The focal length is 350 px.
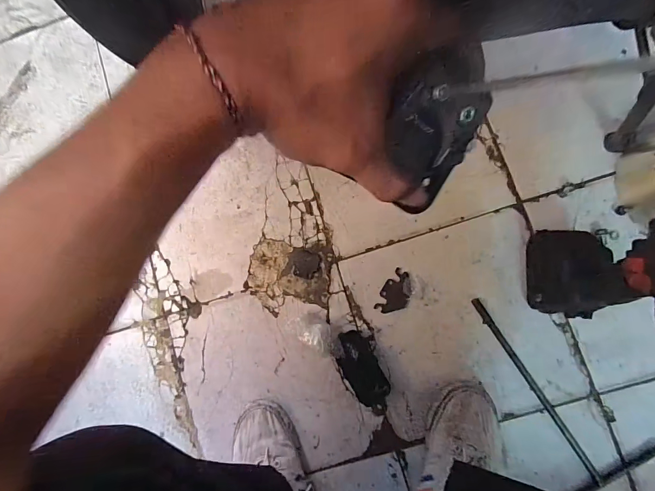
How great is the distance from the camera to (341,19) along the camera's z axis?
14.6 centimetres

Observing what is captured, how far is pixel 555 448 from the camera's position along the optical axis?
1.677ft

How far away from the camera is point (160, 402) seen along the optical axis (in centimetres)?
54.8

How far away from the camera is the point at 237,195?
0.591 meters

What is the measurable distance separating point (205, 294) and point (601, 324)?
60.7cm

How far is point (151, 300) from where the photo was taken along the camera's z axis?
0.575 meters

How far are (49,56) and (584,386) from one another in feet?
3.567

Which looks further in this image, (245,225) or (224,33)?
(245,225)

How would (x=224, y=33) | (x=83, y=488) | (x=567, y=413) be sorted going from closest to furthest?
(x=224, y=33) → (x=83, y=488) → (x=567, y=413)

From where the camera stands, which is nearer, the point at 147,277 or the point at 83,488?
the point at 83,488

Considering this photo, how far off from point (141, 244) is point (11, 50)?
80.2 centimetres

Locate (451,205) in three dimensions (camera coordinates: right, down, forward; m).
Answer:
(0.194, -0.063, 0.568)

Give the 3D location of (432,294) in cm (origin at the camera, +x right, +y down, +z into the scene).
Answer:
(16.2, 7.7, 55.1)

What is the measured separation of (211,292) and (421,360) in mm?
353

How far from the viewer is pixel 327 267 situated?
0.562 meters

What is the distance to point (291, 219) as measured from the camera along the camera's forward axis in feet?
1.905

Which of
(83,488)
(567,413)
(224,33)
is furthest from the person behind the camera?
(567,413)

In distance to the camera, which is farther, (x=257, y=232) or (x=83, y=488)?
(x=257, y=232)

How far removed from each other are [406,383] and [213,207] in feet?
1.393

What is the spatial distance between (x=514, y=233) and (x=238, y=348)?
0.470 meters

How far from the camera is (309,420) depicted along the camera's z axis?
0.531 m

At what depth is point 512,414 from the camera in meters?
0.516

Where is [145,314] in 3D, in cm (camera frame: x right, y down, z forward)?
(-31.3, 11.8, 57.2)
